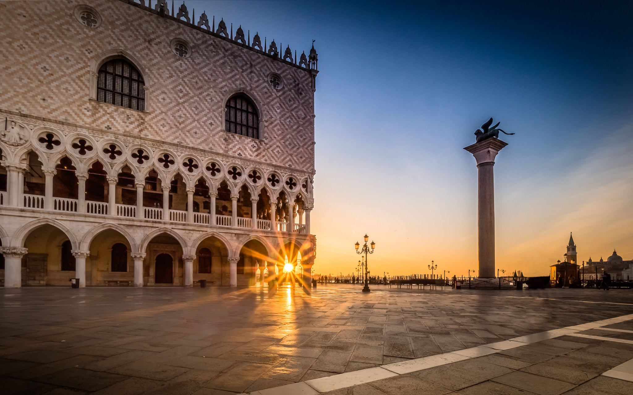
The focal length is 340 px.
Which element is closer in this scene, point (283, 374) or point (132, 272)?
point (283, 374)

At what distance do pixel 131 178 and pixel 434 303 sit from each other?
22.1 metres

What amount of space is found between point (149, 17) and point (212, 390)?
29.4m

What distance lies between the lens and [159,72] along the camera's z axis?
2553 cm

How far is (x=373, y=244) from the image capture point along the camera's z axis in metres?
25.9

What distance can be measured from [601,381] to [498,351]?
1.22m

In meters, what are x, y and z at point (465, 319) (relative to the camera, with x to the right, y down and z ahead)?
(3.35, 2.75, 7.64)

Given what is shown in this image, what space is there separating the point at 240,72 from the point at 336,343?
28450mm

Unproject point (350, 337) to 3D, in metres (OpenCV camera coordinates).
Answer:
(0.55, 2.22, 5.39)

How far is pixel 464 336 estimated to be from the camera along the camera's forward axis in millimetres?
5605

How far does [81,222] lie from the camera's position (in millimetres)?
21078

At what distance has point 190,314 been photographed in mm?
8305

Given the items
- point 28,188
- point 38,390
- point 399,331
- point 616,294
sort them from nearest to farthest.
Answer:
1. point 38,390
2. point 399,331
3. point 616,294
4. point 28,188

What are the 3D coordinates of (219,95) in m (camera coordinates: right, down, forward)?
(-7.97, -8.37, 28.02)

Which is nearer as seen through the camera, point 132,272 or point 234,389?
point 234,389

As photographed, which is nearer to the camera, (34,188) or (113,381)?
(113,381)

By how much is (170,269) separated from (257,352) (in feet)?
83.9

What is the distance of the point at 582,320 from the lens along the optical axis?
7707mm

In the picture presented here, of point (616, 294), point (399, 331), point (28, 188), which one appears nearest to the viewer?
point (399, 331)

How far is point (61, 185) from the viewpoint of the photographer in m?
23.9

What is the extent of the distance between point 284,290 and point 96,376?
18916mm

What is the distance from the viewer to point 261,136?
97.8 ft

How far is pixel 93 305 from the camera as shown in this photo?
10.3 meters
